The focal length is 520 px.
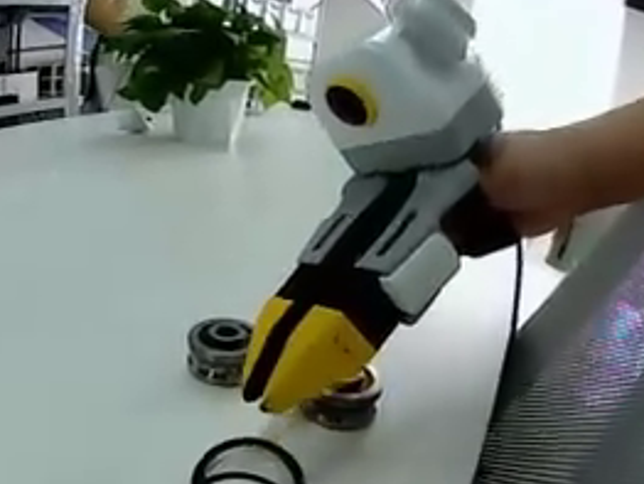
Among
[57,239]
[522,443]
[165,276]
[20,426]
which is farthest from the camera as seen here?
[57,239]

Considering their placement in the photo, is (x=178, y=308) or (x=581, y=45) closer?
(x=178, y=308)

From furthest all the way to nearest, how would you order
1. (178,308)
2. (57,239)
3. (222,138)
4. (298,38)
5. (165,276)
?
(298,38) > (222,138) > (57,239) > (165,276) > (178,308)

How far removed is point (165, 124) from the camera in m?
1.17

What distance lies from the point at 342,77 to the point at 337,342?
113 millimetres

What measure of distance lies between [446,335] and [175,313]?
18.5cm

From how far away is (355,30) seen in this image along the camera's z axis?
563.4cm

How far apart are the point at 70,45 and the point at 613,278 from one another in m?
2.71

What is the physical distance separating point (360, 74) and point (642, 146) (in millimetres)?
171

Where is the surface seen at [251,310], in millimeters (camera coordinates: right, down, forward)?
(-47, 45, 343)

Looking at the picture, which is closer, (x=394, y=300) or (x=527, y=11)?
(x=394, y=300)

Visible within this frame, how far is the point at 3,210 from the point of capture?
1.626ft

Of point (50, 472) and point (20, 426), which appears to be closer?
point (50, 472)

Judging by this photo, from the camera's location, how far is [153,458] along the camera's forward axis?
20.0 cm

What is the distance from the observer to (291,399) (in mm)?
201

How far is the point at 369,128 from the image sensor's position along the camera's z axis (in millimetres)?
233

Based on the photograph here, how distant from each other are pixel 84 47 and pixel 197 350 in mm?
3064

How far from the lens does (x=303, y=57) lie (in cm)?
494.8

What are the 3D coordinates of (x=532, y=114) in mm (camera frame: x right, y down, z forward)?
(2296, -1500, 5344)

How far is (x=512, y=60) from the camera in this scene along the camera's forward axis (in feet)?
17.44

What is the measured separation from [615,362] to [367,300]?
0.496ft

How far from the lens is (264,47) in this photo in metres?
0.91

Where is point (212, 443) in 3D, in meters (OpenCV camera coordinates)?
(-0.049, 0.089, 0.216)
